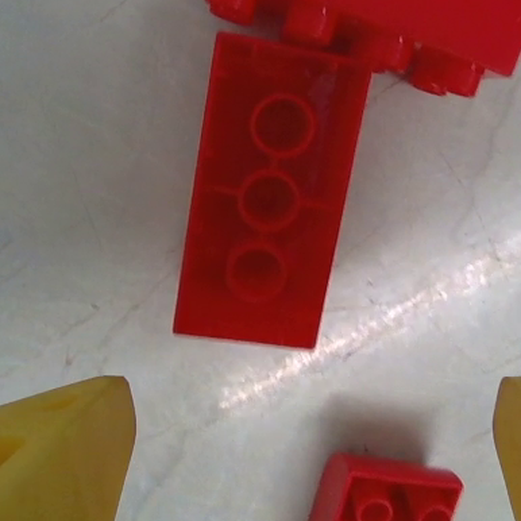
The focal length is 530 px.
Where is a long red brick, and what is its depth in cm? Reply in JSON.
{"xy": [271, 204], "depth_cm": 11.3}
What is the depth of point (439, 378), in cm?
15.0
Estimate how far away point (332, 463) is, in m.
0.146
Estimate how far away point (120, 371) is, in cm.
13.8
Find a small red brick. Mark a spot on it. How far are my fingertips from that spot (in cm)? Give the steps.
Where the fingertips would meet: pixel (315, 406), depth ≈ 9.3 cm
Small red brick: pixel (388, 493), depth ≈ 13.6 cm
Forward = object depth - fingertip depth = 13.6 - 9.3 = 4.3 cm
Right of the fingertips ≈ 1.9 cm
Down from the fingertips ≈ 3.9 cm
Total distance = sqrt(forward^2 + right^2 + down^2) = sqrt(4.3^2 + 1.9^2 + 3.9^2) = 6.1 cm
